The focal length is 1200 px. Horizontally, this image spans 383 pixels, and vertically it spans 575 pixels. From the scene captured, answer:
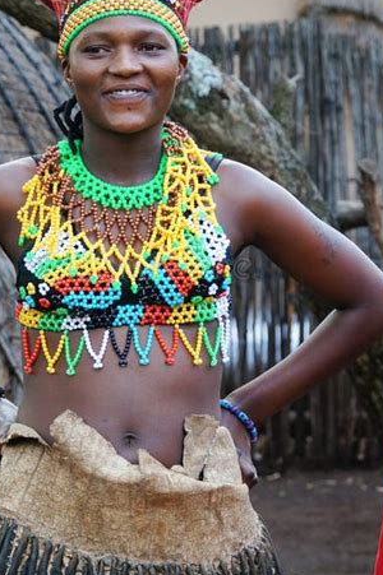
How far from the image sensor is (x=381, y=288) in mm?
2376

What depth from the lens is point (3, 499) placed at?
212 centimetres

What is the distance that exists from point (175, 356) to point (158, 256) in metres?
0.18

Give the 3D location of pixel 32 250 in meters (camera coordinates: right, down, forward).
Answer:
(-0.29, -0.07, 2.19)

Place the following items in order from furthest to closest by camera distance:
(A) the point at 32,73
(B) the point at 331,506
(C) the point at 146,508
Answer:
(B) the point at 331,506 → (A) the point at 32,73 → (C) the point at 146,508

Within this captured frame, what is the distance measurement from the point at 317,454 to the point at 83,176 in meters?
5.54

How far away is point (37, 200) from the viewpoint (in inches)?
87.7

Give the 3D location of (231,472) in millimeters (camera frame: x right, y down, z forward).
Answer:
(71, 329, 2144)

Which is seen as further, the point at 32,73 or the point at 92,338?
the point at 32,73

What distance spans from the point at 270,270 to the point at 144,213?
16.7ft

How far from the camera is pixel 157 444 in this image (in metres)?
2.15

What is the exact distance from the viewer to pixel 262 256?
22.8ft

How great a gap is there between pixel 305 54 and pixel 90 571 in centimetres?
576

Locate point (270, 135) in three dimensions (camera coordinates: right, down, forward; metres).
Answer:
(0.29, -0.56, 4.42)

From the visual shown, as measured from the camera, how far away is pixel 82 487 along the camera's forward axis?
6.76 ft

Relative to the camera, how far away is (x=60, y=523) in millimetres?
2072

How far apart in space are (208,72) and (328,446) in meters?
3.79

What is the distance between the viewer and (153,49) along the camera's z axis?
85.8 inches

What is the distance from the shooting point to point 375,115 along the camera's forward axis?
743 centimetres

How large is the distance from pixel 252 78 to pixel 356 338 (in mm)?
5136

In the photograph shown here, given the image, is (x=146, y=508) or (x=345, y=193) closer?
(x=146, y=508)

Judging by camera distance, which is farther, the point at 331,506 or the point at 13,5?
the point at 331,506

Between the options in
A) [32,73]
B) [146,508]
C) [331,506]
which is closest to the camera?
[146,508]
